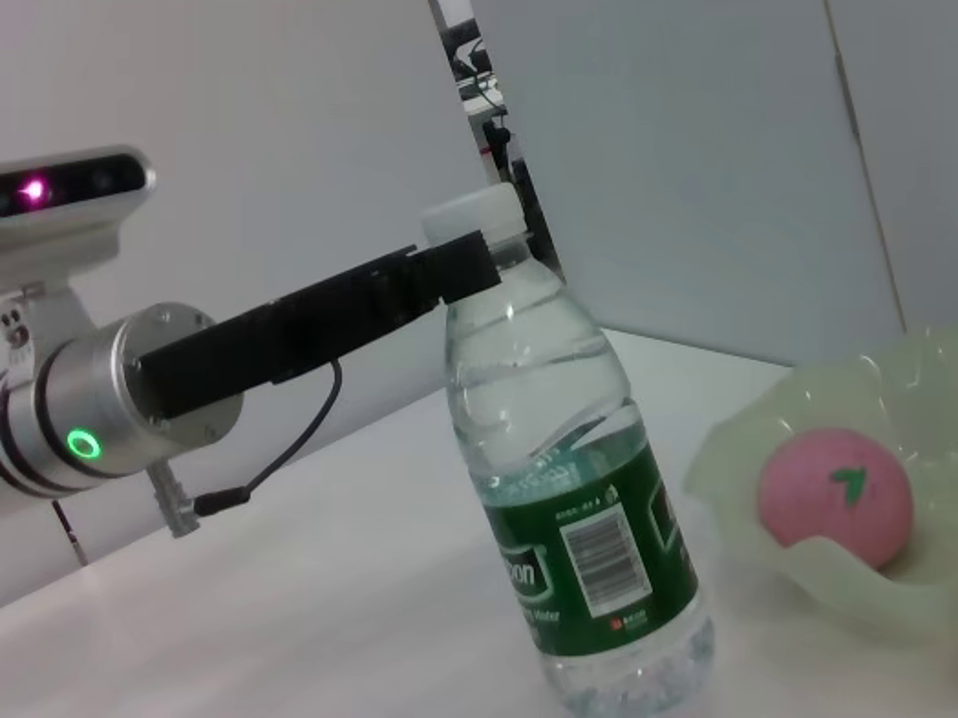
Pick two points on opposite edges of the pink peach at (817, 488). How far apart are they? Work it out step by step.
Real span ≈ 6.6 cm
Edge pixels: (762, 475), (913, 511)
Span in pixels = √((913 − 762)² + (511 − 475)²) = 155 px
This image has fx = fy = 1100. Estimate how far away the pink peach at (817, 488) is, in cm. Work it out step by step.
Distance from the camera = focal length × real span / span in pixels = 1100 × 6.6 / 155 = 46.8 cm
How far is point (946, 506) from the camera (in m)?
0.523
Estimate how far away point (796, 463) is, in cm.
48.8
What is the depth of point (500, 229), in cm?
39.4
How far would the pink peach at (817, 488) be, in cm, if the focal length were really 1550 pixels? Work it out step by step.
Distance from the camera = focal length × real span / span in pixels = 1550 × 6.6 / 155 = 66.0 cm
